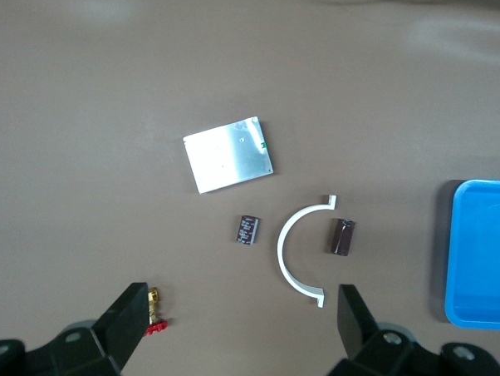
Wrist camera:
> What's the sideways correction so the jaws line up with the dark brown electrolytic capacitor located at 345,225?
Just about 151 millimeters right.
> Next target the silver plate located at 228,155: what gripper-frame move gets the fingertips there?
The silver plate is 48 millimeters left, 70 millimeters up and 384 millimeters forward.
> Is the dark brown electrolytic capacitor located at 345,225 beyond where the jaws end up after a 200 millimeters advance along their pointing direction? Answer yes or no.
Yes
